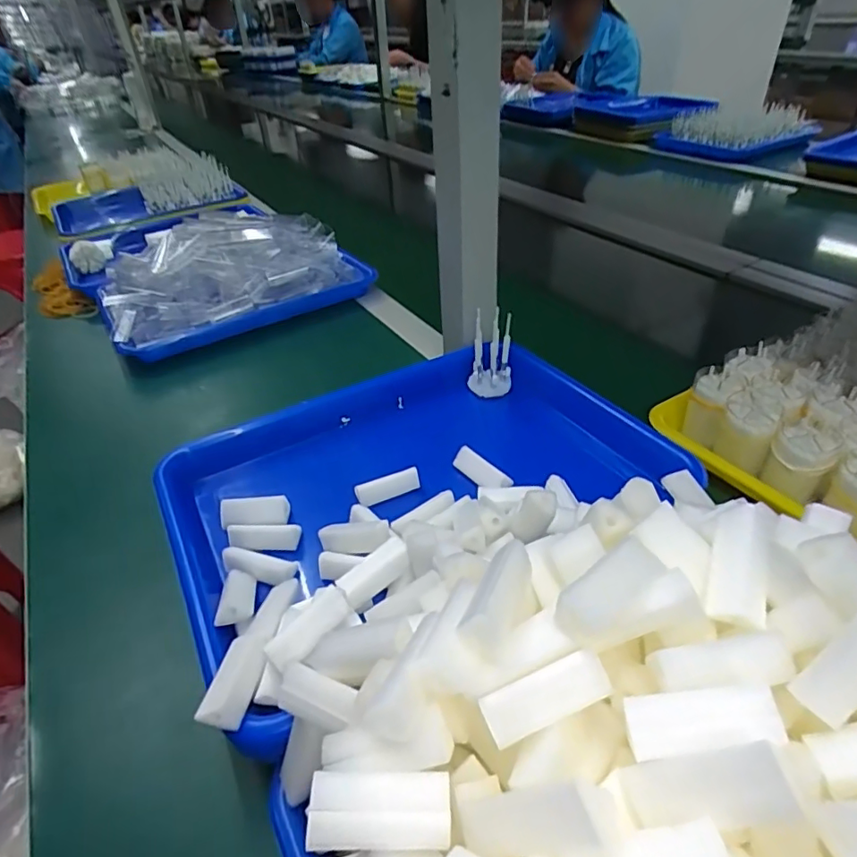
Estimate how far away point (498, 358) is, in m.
0.477
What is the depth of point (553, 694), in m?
0.189
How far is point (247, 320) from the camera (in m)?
0.662
